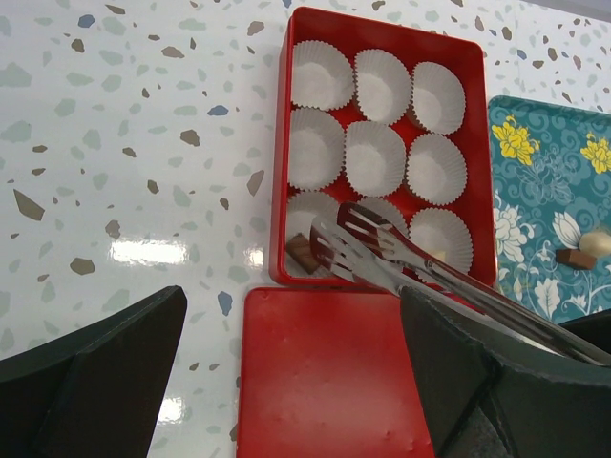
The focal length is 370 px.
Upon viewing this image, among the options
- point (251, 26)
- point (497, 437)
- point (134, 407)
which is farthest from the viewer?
point (251, 26)

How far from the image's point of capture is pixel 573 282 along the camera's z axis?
16.77 inches

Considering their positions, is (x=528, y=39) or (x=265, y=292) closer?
(x=265, y=292)

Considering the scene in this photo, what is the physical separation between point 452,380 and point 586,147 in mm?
505

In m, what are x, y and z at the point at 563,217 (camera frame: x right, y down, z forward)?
(0.300, -0.018, 0.438)

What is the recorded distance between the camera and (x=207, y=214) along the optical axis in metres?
0.344

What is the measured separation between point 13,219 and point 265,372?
0.249 m

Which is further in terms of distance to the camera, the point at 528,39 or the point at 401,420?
the point at 528,39

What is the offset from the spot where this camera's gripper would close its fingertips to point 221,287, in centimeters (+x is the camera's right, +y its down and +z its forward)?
(-7.3, 2.6, 18.9)

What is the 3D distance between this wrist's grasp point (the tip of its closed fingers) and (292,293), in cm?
20.6

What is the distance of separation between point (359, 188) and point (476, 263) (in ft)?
0.447

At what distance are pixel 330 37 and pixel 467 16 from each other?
0.680 feet

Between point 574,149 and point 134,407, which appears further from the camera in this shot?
point 574,149

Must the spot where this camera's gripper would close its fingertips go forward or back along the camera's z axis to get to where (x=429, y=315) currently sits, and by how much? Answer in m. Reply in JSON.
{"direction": "back", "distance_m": 0.034}

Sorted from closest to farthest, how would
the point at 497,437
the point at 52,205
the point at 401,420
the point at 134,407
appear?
the point at 497,437
the point at 134,407
the point at 52,205
the point at 401,420

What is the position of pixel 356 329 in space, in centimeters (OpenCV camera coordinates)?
(4.3, 9.4, 36.0)

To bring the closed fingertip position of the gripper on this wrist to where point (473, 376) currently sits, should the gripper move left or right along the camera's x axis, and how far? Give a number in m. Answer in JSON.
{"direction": "right", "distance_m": 0.045}

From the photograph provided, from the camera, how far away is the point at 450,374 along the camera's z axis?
9.8cm

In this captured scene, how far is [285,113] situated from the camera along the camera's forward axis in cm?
32.3

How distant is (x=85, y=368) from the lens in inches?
3.19

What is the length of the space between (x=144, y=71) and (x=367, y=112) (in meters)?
0.223

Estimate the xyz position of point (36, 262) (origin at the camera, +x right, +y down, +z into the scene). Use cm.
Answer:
(-22.8, 2.5, 30.5)

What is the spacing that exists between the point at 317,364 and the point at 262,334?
6.0cm

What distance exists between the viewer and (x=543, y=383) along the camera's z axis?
0.196 ft

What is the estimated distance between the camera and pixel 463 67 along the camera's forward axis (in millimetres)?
393

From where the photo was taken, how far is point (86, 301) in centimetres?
30.9

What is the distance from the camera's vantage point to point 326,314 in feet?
1.166
